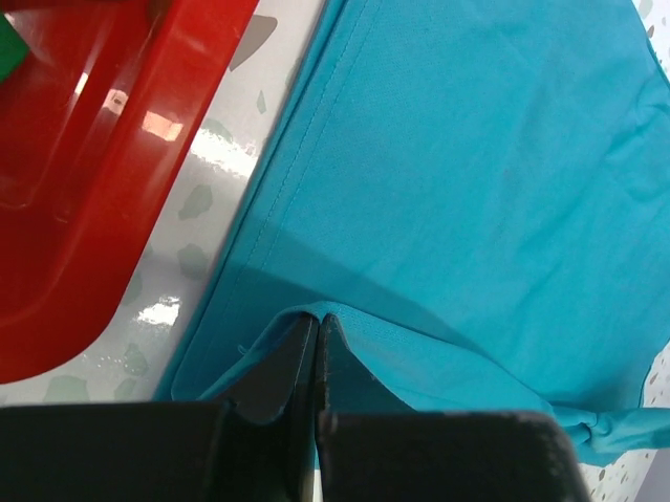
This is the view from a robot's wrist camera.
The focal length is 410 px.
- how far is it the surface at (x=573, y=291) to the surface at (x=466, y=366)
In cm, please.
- 13 centimeters
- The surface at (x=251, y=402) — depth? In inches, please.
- 3 inches
